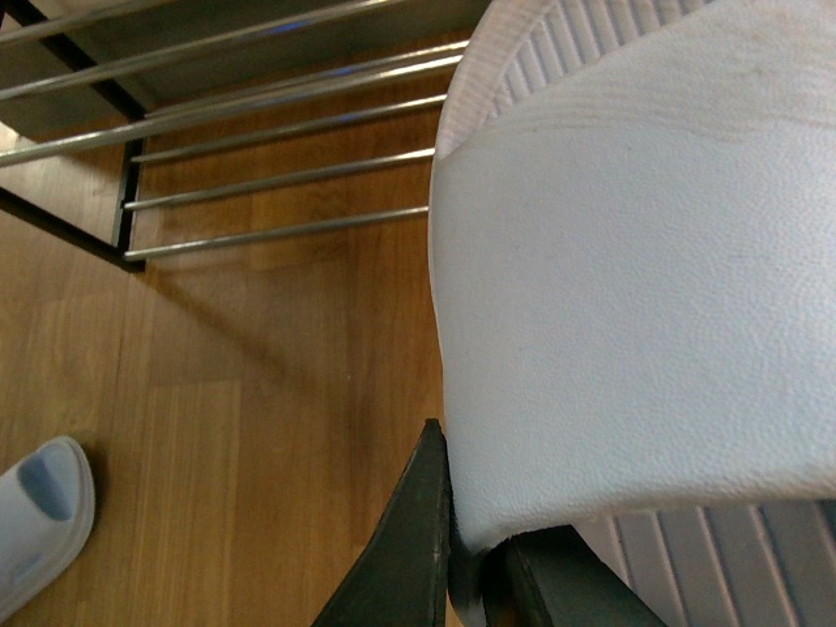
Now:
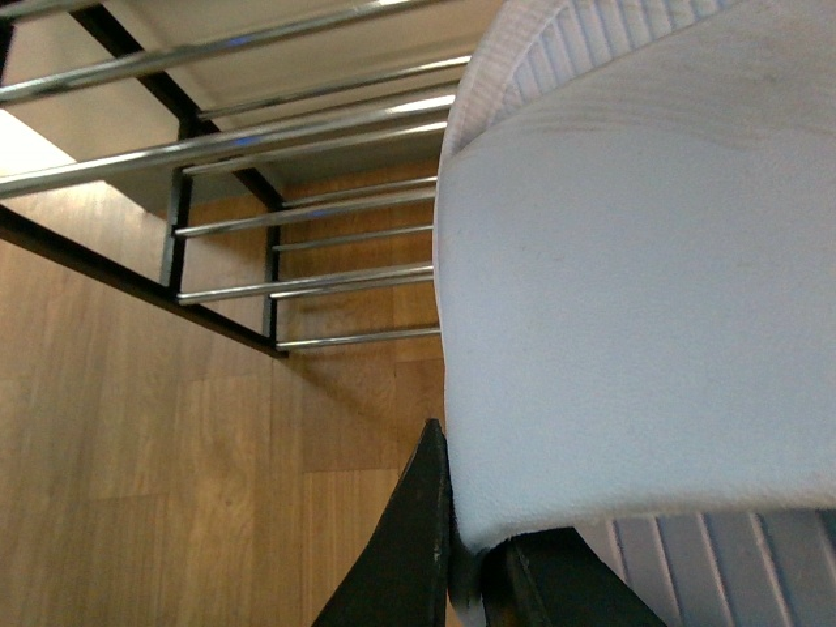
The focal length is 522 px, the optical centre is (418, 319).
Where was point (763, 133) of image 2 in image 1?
moved
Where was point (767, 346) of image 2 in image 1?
moved
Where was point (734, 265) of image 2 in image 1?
moved
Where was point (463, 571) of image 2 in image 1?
on the gripper
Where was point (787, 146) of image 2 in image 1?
moved
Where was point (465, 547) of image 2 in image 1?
on the gripper
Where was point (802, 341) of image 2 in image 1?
moved
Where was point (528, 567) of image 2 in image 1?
on the gripper
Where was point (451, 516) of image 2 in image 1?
on the gripper
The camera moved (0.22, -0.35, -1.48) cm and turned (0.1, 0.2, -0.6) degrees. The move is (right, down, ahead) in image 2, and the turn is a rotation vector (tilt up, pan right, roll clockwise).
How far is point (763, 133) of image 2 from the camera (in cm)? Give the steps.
Match in image 1: it moved, so can't triangulate
Depth ~ 8.2 cm
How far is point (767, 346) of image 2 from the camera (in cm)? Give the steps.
Match in image 1: it moved, so can't triangulate
Depth ~ 6.3 cm
